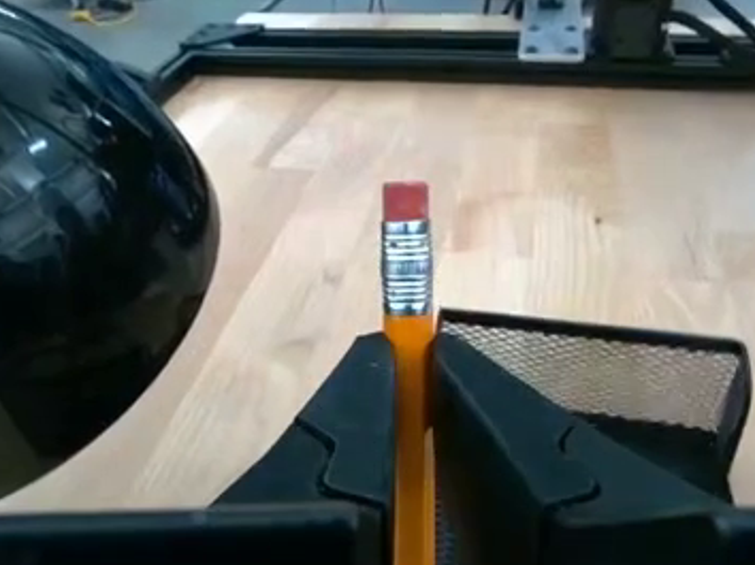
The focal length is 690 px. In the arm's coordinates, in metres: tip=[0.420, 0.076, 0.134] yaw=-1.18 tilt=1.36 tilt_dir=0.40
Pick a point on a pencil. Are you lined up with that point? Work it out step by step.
Pencil: at (404, 350)
Spot straight below the gripper: (408, 357)
Gap right in the image ≈ -0.001 m
Gap up in the image ≈ -0.005 m
Image right, in the arm's axes = (cos(yaw), sin(yaw)) = (cos(-1.18), sin(-1.18)) = (0.381, -0.925)
Image up, in the arm's axes = (-sin(yaw), cos(yaw)) = (0.925, 0.381)
Move = gap right · image right + gap up · image up = -0.001 · (0.381, -0.925) + (-0.005) · (0.925, 0.381) = (-0.005, -0.001) m
Goal = tip + move = (0.420, 0.076) + (-0.005, -0.001) = (0.415, 0.075) m
Distance to move = √((-0.005)² + (-0.001)²) = 0.005 m
Lined up (within 0.02 m)? 0.005 < 0.02, so yes
